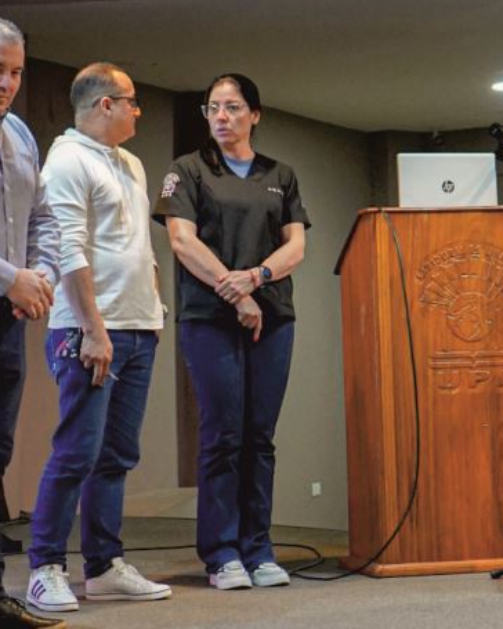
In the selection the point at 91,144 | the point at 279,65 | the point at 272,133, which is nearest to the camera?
the point at 91,144

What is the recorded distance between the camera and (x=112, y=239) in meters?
4.00

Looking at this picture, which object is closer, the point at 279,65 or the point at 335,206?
the point at 279,65

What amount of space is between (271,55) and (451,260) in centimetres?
271

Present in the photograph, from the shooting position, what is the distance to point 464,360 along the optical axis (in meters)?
4.54

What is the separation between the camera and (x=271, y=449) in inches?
172

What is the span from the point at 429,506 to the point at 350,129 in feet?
17.1

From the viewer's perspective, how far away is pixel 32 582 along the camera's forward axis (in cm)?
383

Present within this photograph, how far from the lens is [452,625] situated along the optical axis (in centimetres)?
350

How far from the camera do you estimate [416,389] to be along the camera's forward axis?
4.52 m

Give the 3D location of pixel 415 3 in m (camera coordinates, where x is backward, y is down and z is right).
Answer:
(-6.02, -1.31, 0.69)

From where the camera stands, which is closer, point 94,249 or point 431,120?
point 94,249

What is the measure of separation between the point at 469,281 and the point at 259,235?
2.32ft

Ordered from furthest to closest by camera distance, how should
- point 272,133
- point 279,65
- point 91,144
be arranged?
point 272,133 > point 279,65 > point 91,144

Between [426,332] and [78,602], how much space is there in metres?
1.35

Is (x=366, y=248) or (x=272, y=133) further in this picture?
(x=272, y=133)

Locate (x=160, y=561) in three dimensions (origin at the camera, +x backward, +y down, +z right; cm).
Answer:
(-499, 83, -30)

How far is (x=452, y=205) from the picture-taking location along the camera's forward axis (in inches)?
180

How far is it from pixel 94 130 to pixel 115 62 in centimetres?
300

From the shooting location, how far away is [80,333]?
3771 mm

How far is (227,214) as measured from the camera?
4317 mm

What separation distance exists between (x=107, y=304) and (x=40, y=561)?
2.29ft

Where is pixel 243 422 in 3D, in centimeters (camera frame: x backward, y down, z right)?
(-436, 32, -2)
